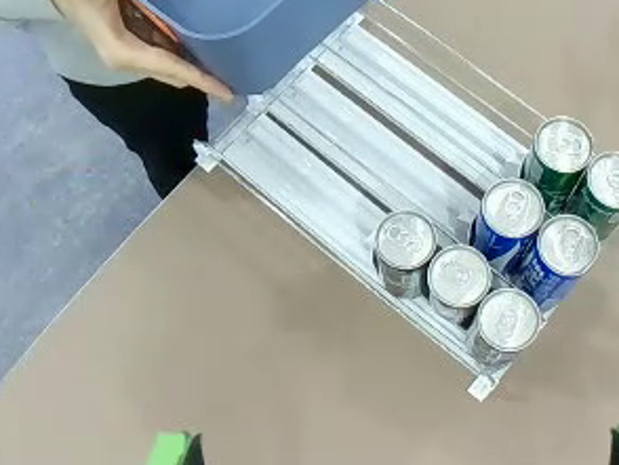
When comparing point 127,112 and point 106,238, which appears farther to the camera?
point 106,238

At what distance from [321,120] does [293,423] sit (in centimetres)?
31.0

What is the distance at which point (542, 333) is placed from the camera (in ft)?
2.308

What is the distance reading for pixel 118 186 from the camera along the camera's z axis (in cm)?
179.3

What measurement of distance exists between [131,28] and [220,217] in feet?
0.869

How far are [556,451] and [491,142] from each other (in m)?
0.319

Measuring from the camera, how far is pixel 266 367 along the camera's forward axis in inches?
28.54

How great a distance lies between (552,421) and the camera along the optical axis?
2.224 feet

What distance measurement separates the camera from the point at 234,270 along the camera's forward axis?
29.79 inches

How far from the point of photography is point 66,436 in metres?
0.726

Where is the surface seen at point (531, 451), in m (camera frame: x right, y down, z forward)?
(0.205, 0.209, 0.672)

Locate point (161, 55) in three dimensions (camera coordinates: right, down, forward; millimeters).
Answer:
(-110, -127, 535)

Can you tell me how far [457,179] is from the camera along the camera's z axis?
755mm

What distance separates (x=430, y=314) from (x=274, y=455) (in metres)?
0.200

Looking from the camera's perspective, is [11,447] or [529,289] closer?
[529,289]

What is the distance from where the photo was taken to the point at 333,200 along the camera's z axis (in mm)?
760

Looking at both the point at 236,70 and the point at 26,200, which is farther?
the point at 26,200

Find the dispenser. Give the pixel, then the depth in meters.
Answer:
(367, 106), 0.790 meters
